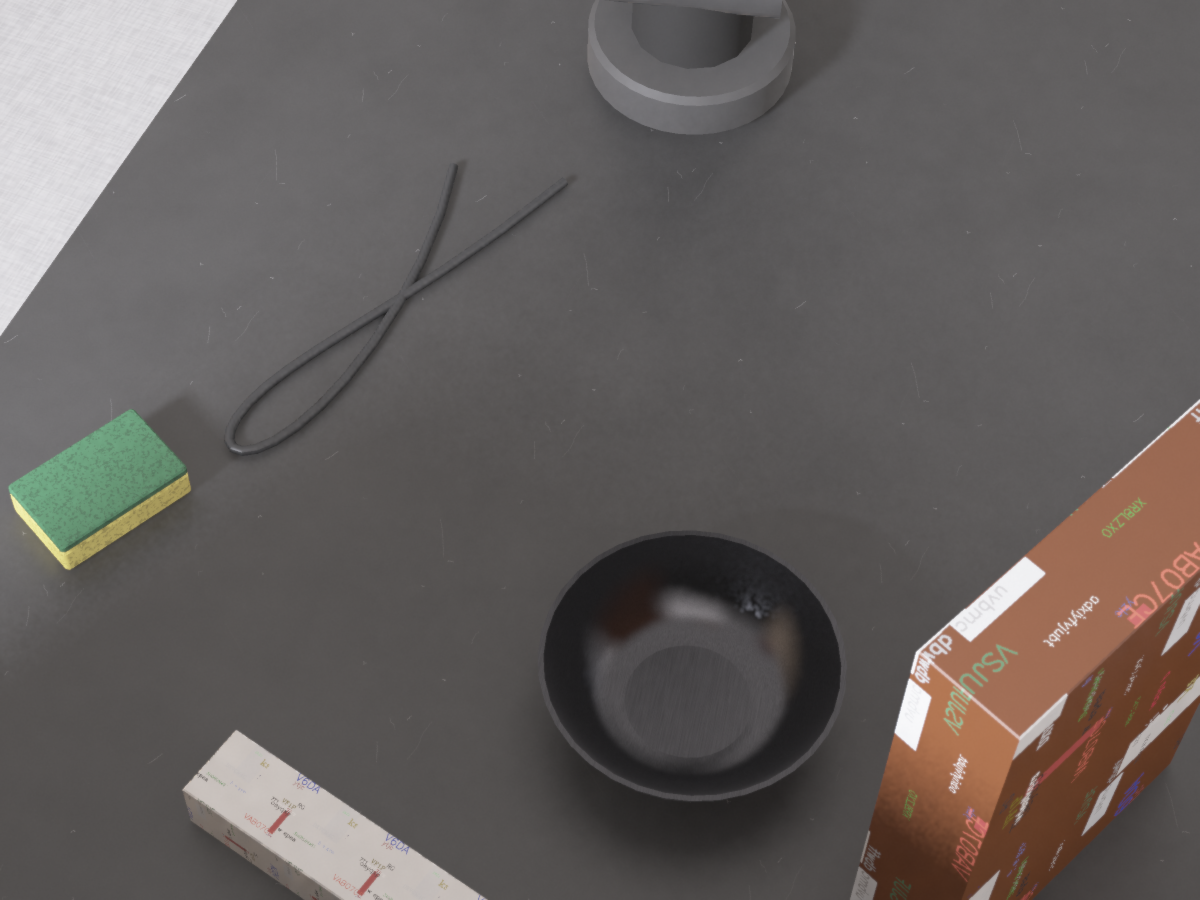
Comparing the spot at <1164, 659> with the spot at <394, 445>, the object at greater depth is the spot at <394, 445>.
The segment joining the sponge at pixel <100, 488> and the bowl at pixel <692, 665> has a length of 35 cm.
The camera is separated from the spot at <587, 747> by 124 cm.
Going straight from the spot at <394, 445> to the spot at <1017, 18> covers 54 cm.
The picture puts the bowl at pixel <692, 665> at a depth of 130 cm.
In this image, the depth of the sponge at pixel <100, 488> is roughly 133 cm.
